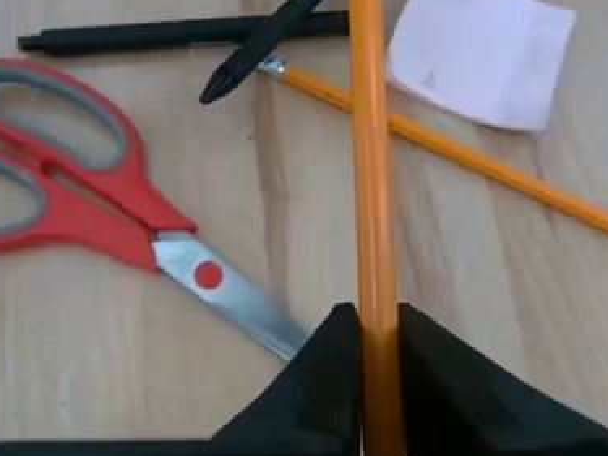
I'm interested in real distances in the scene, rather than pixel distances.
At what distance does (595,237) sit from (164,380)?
0.176 m

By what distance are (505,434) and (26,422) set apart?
16.6 centimetres

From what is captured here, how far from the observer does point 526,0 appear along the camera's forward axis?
0.779ft

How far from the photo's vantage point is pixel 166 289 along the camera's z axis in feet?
0.617

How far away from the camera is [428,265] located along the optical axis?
20.0 cm

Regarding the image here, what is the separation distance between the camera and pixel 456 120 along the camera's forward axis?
219 mm

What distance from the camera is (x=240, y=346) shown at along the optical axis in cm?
18.5

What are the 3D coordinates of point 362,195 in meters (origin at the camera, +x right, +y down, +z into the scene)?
(0.011, -0.006, 0.096)

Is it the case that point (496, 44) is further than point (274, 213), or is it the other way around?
point (496, 44)

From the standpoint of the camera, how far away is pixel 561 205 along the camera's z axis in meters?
0.208

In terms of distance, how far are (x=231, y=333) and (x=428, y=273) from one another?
0.253 ft

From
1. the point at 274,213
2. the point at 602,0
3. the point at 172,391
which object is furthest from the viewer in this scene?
the point at 602,0

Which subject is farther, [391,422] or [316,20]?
[316,20]

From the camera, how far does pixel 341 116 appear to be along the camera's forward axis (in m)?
0.214

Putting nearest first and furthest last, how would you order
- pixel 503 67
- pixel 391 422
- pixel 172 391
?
pixel 391 422 → pixel 172 391 → pixel 503 67

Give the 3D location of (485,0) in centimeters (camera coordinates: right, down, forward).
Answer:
(8.2, -10.3, 23.4)

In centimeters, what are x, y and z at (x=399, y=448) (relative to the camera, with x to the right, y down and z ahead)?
(1.5, 3.5, 8.4)

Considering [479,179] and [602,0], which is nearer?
[479,179]

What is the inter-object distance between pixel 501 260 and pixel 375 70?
5.07 inches

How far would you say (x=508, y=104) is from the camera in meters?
0.219

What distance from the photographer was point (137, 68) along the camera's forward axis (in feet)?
0.692

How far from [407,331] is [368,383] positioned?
1.1 cm

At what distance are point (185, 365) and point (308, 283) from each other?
5.2 cm
